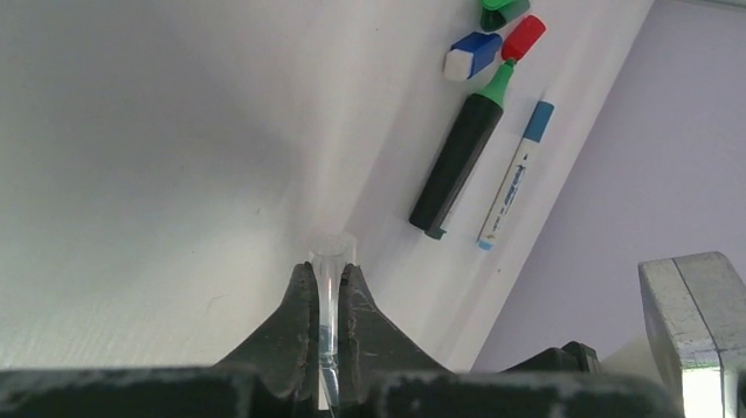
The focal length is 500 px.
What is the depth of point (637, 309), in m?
0.670
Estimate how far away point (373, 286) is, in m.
0.259
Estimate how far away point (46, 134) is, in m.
0.091
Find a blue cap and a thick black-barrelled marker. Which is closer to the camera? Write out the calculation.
Blue cap: at (546, 109), depth ≈ 37.7 cm
Thick black-barrelled marker: at (481, 112), depth ≈ 24.8 cm
Comparison: 24.8 < 37.7
Closer: thick black-barrelled marker
